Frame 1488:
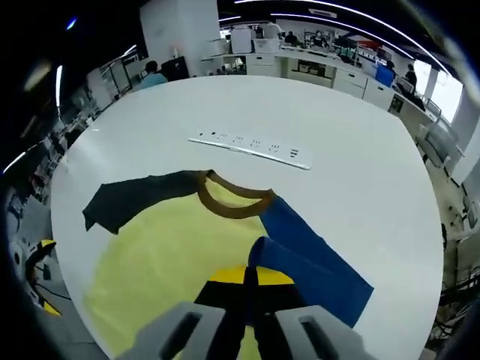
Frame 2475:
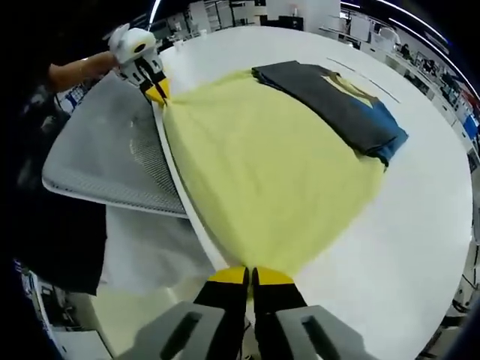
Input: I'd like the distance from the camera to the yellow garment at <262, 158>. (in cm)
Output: 17.1
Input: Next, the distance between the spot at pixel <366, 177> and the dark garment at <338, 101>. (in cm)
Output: 16.0
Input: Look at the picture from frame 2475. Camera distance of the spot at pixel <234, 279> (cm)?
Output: 9.1
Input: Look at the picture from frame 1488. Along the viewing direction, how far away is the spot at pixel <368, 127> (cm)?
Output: 37.9
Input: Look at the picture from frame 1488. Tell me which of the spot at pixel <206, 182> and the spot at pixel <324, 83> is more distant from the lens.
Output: spot at pixel <324, 83>
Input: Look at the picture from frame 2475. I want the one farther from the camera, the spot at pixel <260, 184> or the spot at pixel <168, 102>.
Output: spot at pixel <168, 102>
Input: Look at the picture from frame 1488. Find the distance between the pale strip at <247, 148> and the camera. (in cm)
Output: 33.0
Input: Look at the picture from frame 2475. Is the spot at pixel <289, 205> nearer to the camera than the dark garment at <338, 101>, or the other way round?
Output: spot at pixel <289, 205>
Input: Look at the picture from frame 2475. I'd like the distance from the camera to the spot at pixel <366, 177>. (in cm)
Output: 15.6
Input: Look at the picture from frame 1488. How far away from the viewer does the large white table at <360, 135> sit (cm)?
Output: 35.3
